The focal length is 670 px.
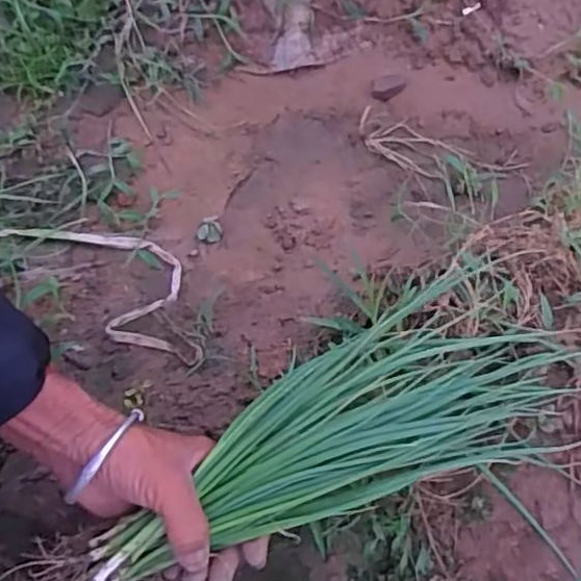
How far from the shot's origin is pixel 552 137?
70.1 cm

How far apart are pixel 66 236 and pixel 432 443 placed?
38.7 cm

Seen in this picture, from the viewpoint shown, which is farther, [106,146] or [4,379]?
[106,146]

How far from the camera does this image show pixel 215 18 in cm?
69.6

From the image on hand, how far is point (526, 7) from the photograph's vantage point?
0.700m

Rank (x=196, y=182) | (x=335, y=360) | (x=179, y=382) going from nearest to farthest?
(x=335, y=360) < (x=179, y=382) < (x=196, y=182)

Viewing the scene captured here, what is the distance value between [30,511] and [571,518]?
379 mm

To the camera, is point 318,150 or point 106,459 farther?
point 318,150

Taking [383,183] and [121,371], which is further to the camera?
[383,183]

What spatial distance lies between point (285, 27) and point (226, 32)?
61 millimetres

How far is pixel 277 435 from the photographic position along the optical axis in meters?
0.424

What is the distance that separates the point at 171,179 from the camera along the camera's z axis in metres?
0.684

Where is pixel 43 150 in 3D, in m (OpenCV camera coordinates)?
(-0.241, -0.137, 0.678)

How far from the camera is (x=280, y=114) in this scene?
2.355ft

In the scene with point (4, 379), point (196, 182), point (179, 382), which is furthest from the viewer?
point (196, 182)

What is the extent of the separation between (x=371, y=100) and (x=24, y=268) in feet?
1.259

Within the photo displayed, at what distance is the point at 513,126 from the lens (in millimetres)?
706

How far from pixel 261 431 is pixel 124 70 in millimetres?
446

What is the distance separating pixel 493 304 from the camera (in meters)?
0.506

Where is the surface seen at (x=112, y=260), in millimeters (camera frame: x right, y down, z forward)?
(-162, -27, 626)

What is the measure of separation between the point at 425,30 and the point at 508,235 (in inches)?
10.95

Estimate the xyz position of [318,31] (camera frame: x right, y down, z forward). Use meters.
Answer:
(0.029, -0.270, 0.707)

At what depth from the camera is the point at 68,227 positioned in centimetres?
64.6
